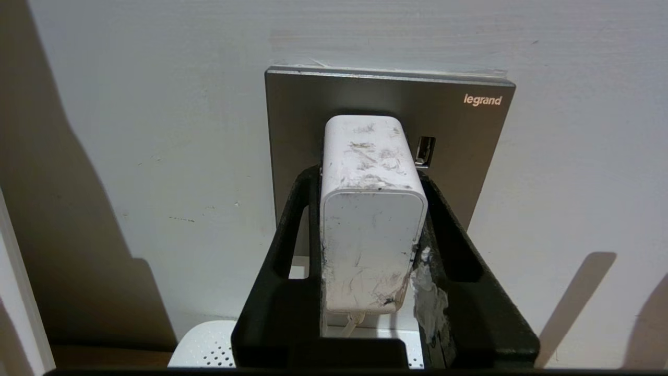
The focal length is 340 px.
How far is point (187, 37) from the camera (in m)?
0.129
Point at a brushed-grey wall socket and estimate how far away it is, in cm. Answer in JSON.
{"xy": [459, 135], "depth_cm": 13.1}
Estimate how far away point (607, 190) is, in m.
0.147
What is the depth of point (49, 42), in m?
0.135
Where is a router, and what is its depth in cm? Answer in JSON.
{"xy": [208, 344], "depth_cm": 21.1}
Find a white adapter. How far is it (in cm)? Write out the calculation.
Location: (373, 208)
Opposite edges: (320, 222), (423, 226)
Apparent span = sqrt((423 - 320)^2 + (226 - 222)^2) = 103 px
Actual span ≈ 2.9 cm
Depth = focal length * actual span / apparent span = 340 * 2.9 / 103 = 9.6 cm
